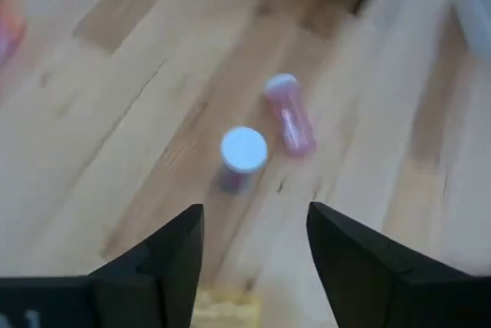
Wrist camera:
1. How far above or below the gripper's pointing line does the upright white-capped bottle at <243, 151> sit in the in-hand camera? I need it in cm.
Up by 0.4 cm.
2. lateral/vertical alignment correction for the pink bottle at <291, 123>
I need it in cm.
Right by 4.0 cm / up by 0.4 cm.
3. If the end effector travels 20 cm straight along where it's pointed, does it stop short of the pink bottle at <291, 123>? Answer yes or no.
No.
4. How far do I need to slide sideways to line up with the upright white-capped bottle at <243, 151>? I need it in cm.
Left by 0.2 cm.
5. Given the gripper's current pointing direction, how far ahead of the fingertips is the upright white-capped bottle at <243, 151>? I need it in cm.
Approximately 6.4 cm.
